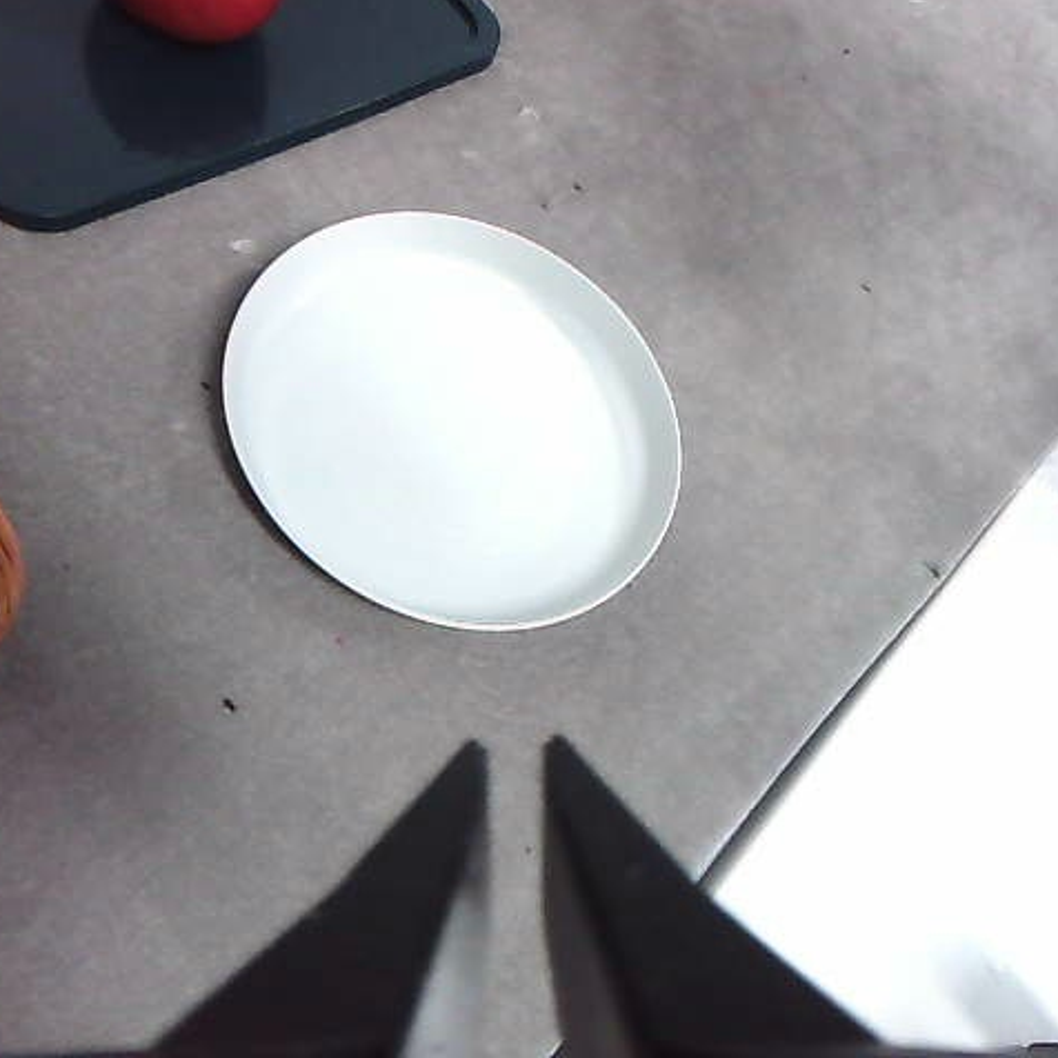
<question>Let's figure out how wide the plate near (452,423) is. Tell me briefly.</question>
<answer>Looks like 18.8 cm.</answer>
